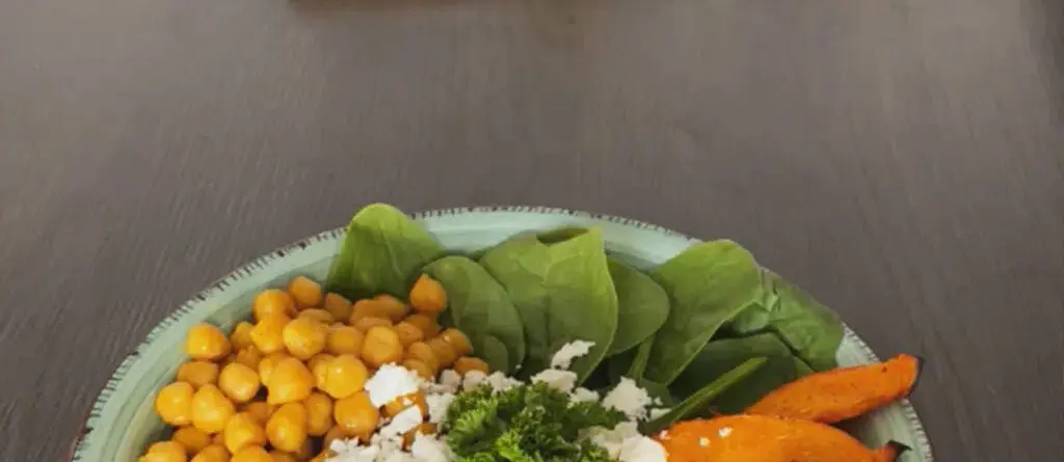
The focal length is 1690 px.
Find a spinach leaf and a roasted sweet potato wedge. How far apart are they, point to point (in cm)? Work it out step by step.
Spinach leaf: pixel (559, 295), depth ≈ 52.0 cm
Roasted sweet potato wedge: pixel (841, 390), depth ≈ 48.1 cm
Offset across the image ≈ 8.4 cm
Depth offset = 52.0 - 48.1 = 3.9 cm
Total distance = sqrt(offset across the image^2 + depth offset^2) = sqrt(8.4^2 + 3.9^2) = 9.3 cm
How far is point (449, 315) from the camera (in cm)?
52.2
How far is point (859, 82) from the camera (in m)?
0.664
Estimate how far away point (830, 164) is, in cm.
62.1
